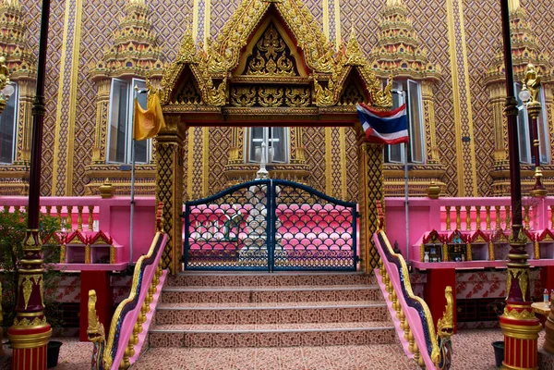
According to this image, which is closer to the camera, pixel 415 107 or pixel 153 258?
pixel 153 258

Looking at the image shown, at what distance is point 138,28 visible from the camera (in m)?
12.1

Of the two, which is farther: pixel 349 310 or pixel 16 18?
pixel 16 18

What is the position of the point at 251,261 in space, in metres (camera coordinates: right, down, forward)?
(-0.38, 1.13, 7.32)

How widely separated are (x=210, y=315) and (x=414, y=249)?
319cm

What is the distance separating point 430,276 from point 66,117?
936 centimetres

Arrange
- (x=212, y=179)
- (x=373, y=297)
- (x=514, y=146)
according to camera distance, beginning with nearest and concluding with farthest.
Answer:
(x=514, y=146) < (x=373, y=297) < (x=212, y=179)

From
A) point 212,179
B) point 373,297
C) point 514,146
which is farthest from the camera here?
point 212,179

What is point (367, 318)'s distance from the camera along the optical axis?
249 inches

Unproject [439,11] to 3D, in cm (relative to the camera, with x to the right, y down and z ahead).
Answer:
(428, -454, 1290)

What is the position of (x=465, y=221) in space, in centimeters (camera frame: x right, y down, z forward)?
(319, 62, 830)

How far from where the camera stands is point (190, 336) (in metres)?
5.89

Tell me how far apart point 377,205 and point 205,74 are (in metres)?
3.19

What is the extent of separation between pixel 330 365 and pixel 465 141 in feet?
28.6

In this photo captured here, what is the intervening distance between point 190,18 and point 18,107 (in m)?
4.74

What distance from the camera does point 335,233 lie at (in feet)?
25.5

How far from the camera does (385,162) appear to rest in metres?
12.0

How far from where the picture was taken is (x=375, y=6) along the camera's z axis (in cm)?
1275

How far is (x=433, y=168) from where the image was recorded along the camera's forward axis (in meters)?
11.9

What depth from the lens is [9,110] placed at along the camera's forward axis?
11.9 meters

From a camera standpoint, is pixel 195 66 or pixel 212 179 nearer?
pixel 195 66

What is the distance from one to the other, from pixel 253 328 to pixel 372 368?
154cm

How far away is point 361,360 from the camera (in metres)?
5.47
